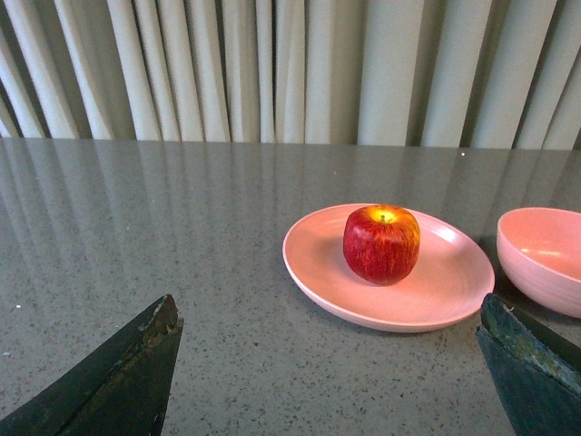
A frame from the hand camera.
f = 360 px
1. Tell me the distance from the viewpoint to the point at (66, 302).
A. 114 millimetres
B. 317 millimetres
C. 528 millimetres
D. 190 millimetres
B
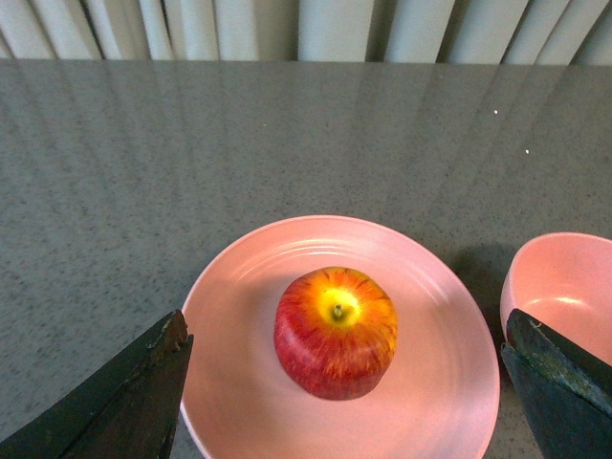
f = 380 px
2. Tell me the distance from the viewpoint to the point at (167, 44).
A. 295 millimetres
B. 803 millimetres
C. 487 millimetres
C
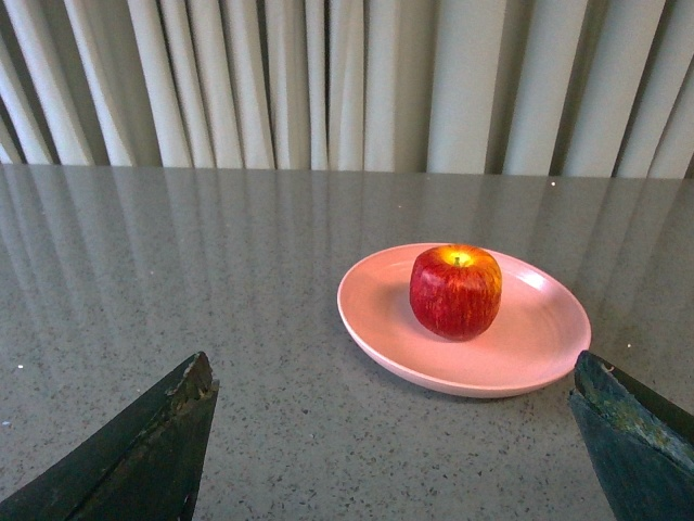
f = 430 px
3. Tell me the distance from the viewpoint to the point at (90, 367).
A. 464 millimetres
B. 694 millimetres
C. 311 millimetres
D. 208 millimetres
C
